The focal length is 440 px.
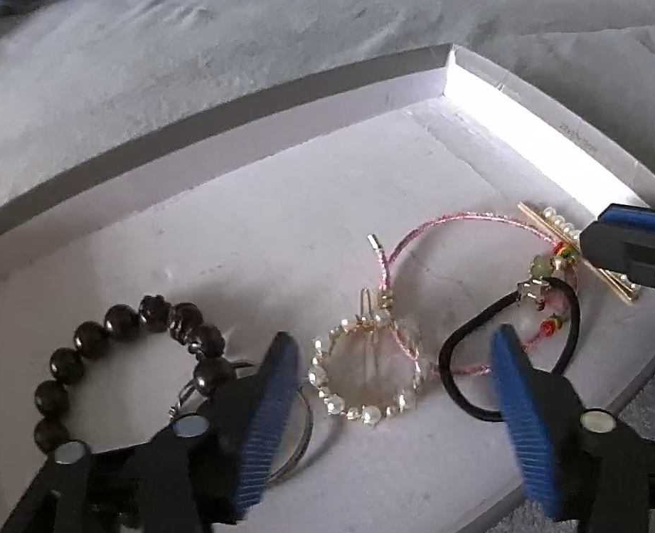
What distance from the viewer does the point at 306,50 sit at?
308mm

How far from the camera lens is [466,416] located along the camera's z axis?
13.0cm

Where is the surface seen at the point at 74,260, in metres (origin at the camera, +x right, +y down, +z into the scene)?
(-0.122, -0.001, 0.185)

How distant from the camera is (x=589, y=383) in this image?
13.0cm

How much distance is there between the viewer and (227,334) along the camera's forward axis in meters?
0.157

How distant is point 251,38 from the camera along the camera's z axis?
0.329 m

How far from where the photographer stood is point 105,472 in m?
0.073

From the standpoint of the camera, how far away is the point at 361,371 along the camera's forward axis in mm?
141

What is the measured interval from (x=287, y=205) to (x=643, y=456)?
0.550 feet

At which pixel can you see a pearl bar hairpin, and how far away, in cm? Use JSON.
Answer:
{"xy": [560, 231], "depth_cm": 17.0}

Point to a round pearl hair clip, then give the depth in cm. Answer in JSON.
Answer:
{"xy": [368, 373], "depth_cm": 14.0}

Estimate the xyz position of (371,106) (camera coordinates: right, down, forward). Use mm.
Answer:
(22, -86, 224)

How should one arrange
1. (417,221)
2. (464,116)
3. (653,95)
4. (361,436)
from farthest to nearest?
(653,95)
(464,116)
(417,221)
(361,436)

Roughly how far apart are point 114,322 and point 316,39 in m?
0.272

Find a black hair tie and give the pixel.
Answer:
(446, 362)

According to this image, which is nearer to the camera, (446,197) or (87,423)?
(87,423)

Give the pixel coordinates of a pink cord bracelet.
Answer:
[461, 231]

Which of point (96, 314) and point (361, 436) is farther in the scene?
point (96, 314)

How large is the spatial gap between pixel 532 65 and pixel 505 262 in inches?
8.34

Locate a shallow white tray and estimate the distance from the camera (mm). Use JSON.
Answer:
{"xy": [283, 103], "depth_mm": 202}

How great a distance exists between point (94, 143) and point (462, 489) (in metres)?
0.277

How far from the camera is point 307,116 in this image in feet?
0.693

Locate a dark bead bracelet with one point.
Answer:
(126, 366)
